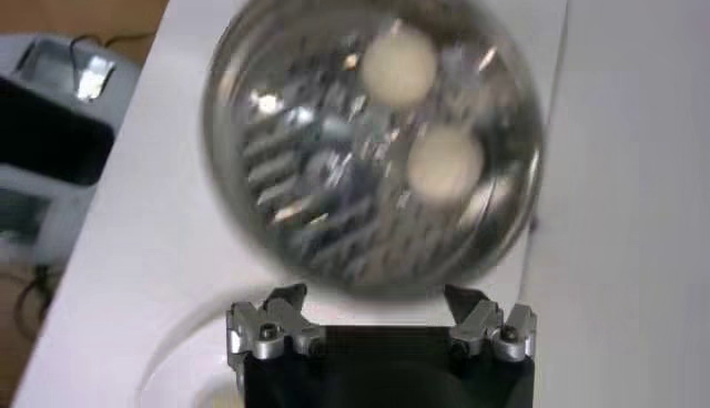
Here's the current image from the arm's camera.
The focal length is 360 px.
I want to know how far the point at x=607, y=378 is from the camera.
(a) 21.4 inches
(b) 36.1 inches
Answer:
(a)
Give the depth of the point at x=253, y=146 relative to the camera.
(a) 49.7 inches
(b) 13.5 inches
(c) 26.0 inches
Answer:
(b)
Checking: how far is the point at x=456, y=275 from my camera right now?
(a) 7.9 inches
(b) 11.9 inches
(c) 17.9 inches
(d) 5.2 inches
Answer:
(b)
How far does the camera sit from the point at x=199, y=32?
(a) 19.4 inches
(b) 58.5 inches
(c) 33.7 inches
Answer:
(a)
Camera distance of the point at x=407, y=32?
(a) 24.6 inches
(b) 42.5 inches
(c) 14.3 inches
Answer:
(c)
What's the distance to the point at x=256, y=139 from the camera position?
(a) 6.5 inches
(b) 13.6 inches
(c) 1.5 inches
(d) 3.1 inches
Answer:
(b)
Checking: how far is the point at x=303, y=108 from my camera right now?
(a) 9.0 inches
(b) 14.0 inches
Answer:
(b)
